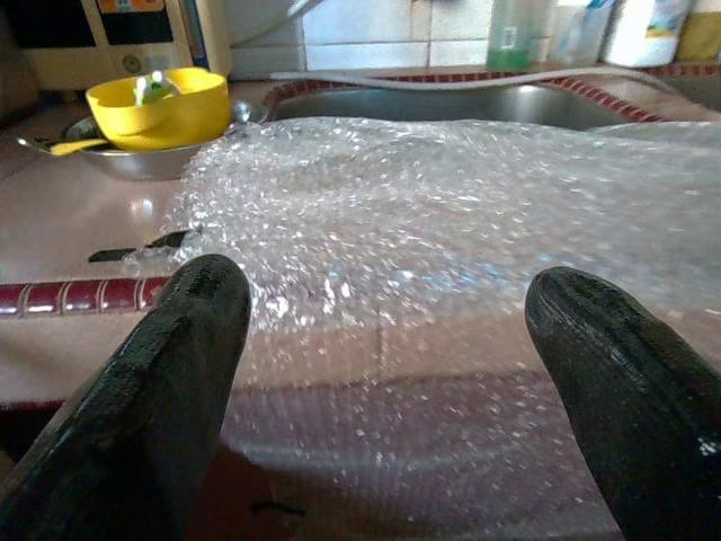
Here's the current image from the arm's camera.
Query: I want the one farther from the camera, the spot at pixel (30, 240) or the spot at pixel (417, 293).
Result: It would be the spot at pixel (30, 240).
Query: Given the spot at pixel (459, 433) and the spot at pixel (104, 313), return the one farther from the camera.
Result: The spot at pixel (459, 433), by depth.
Query: How far away from the viewer does the spot at pixel (652, 287) sit?
Result: 9 inches, roughly.
